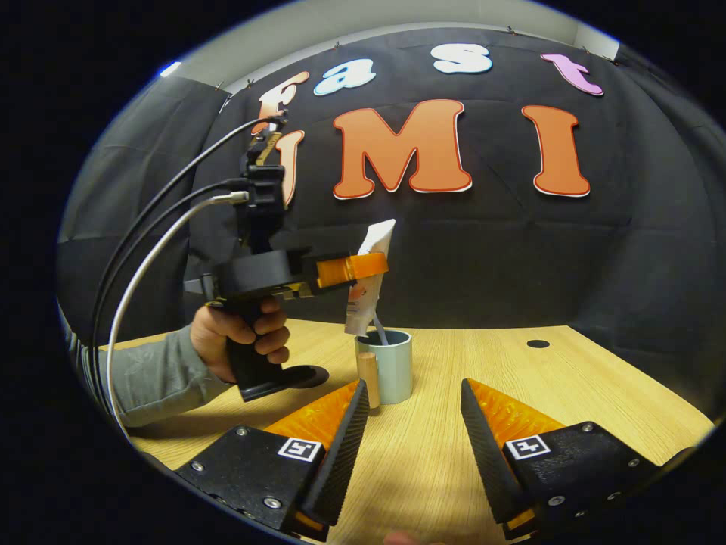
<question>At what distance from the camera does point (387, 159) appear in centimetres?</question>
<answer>52.0</answer>
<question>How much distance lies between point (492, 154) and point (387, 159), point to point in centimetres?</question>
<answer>24.5</answer>
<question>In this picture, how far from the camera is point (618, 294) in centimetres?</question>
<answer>32.8</answer>
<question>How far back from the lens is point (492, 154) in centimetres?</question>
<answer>42.0</answer>
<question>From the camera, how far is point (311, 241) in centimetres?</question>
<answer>66.1</answer>
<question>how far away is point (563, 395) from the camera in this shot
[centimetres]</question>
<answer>17.8</answer>
